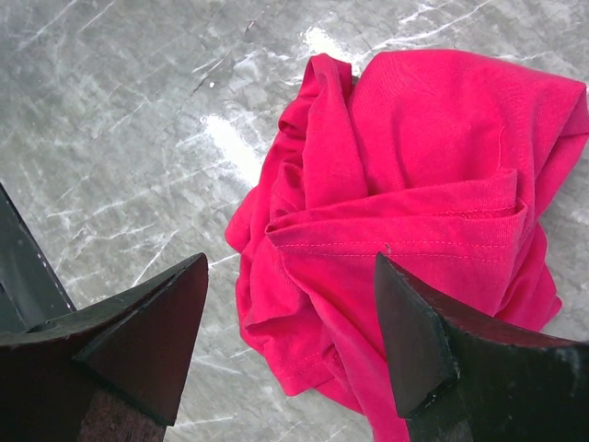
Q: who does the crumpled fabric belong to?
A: can't tell from the photo
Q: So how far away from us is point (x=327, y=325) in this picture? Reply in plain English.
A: Measured from the camera, point (x=327, y=325) is 20.7 centimetres away.
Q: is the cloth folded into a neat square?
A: no, it's bunched up in a loose pile.
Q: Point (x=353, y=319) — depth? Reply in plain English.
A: The camera is separated from point (x=353, y=319) by 20.7 centimetres.
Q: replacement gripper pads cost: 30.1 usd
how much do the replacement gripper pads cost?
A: the replacement gripper pads cost 30.1 usd.
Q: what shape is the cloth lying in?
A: an irregular, crumpled heap
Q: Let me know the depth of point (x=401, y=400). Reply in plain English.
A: Along the camera's viewing axis, point (x=401, y=400) is 10.8 centimetres out.
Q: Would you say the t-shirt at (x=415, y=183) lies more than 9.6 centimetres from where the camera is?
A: yes
